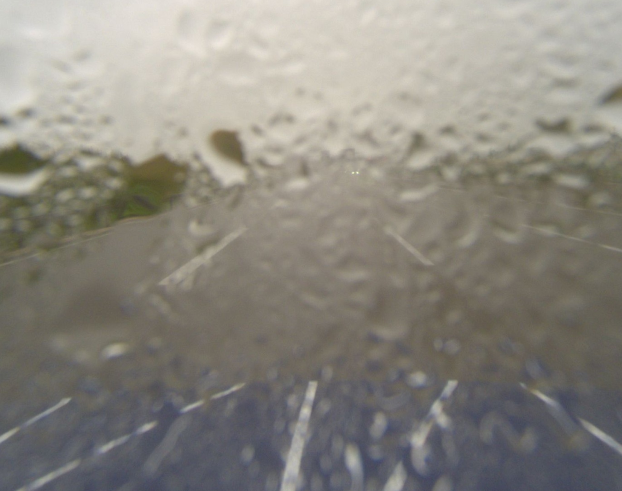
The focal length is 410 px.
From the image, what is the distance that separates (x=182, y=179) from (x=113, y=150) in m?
6.83

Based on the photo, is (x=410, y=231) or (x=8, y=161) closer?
(x=410, y=231)

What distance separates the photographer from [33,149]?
21.3 meters

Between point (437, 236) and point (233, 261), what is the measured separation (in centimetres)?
486

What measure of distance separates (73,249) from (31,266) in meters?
1.71

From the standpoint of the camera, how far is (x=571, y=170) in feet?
55.4

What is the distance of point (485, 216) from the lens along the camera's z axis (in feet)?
43.6

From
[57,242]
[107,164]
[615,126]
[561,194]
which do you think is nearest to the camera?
[57,242]

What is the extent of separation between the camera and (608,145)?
48698mm

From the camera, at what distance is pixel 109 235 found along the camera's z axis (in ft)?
39.2

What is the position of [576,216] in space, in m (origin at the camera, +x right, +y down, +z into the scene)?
(8.33, -0.96, 12.85)

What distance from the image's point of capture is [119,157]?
29.5 meters

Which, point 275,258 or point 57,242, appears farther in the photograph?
point 57,242

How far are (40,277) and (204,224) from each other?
22.1 feet

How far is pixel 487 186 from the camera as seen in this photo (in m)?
25.2

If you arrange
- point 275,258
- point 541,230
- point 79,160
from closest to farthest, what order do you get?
point 275,258
point 541,230
point 79,160

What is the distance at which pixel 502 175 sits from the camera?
23.5 metres

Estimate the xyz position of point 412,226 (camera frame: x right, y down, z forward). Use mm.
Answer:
(2749, -558, 11209)

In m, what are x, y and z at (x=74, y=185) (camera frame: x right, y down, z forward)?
(-11.48, -2.96, 19.90)

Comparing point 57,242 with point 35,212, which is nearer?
point 57,242

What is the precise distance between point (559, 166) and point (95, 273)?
61.9 ft

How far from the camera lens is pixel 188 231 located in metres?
12.3

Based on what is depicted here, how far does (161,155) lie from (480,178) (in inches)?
1081
